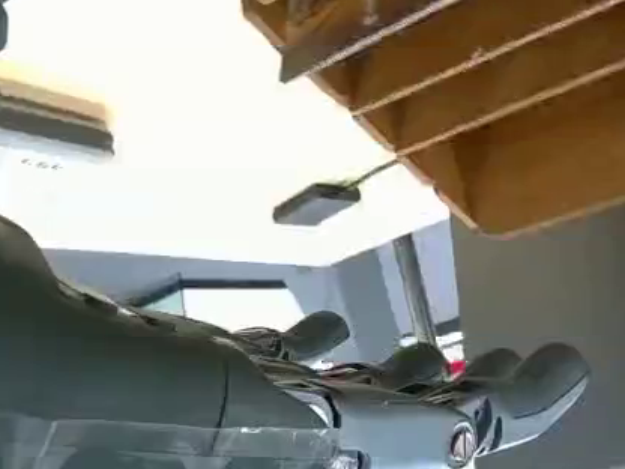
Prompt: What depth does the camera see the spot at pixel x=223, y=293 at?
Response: Its depth is about 3764 mm.

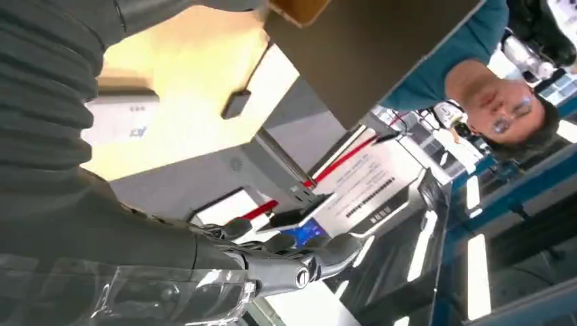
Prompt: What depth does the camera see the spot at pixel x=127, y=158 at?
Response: Its depth is about 522 mm.

